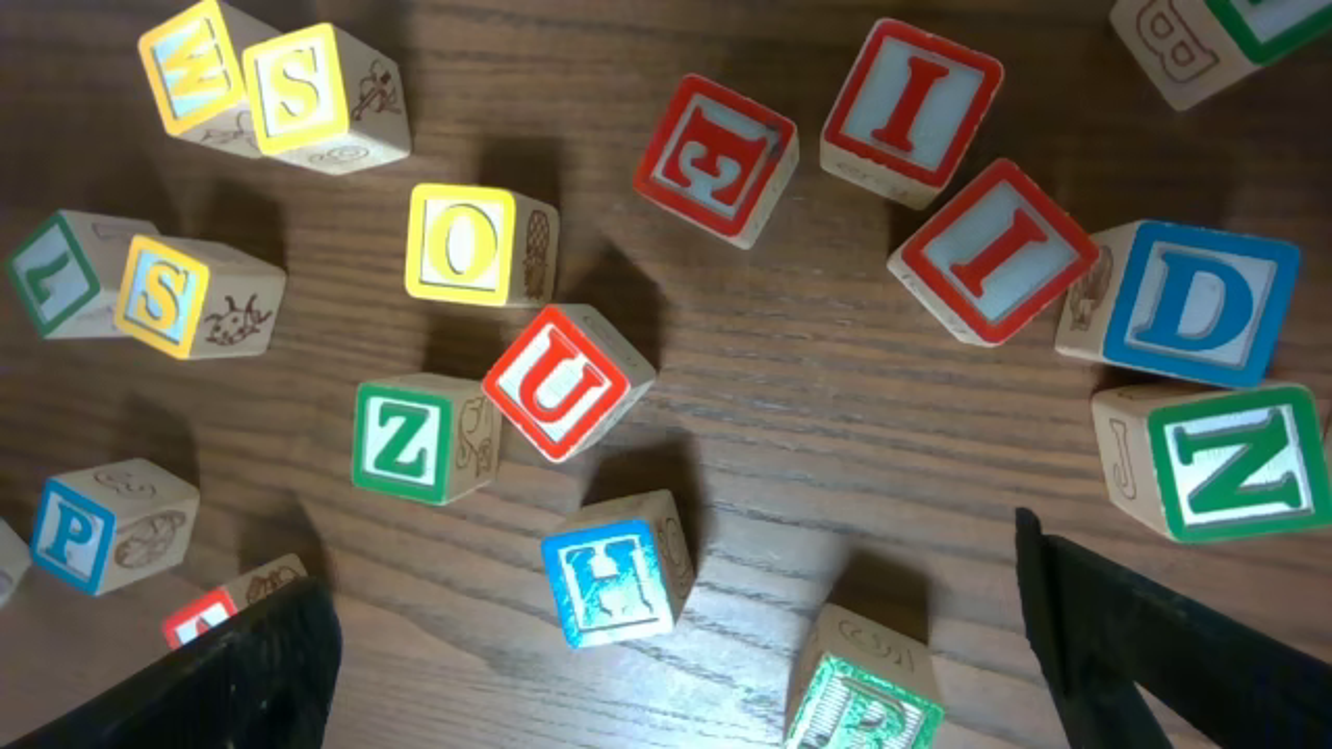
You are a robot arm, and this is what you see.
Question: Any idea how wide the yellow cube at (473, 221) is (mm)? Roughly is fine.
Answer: around 40 millimeters

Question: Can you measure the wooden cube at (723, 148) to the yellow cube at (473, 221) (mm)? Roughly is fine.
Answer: around 66 millimeters

